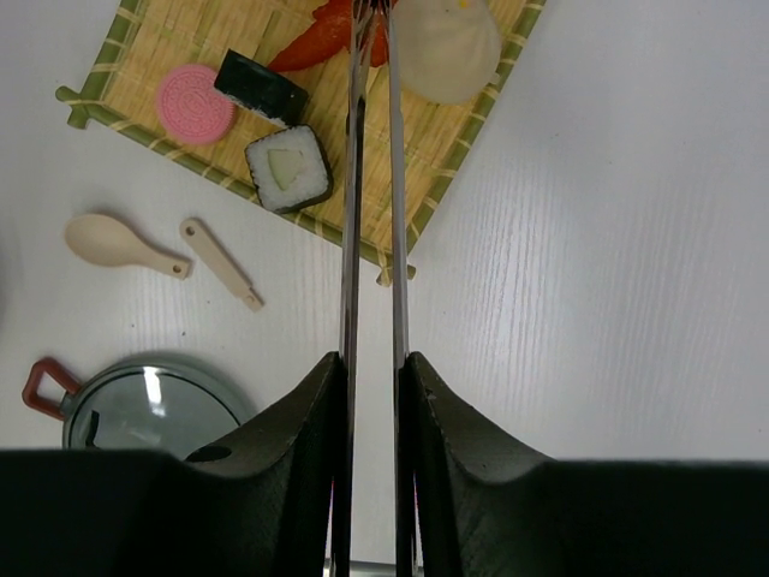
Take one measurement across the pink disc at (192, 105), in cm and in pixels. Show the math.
Physical size: about 4.4 cm
Opposite edges: (173, 71), (213, 141)
Apparent size = sqrt((213 - 173)^2 + (141 - 71)^2) = 81 px
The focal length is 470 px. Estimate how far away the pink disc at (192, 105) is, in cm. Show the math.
Distance = focal length * physical size / apparent size = 470 * 4.4 / 81 = 25.5 cm
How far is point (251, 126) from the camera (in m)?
0.277
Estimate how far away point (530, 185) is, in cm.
28.2
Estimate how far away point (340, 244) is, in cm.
28.1
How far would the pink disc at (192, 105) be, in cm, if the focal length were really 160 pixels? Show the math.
Distance = focal length * physical size / apparent size = 160 * 4.4 / 81 = 8.7 cm
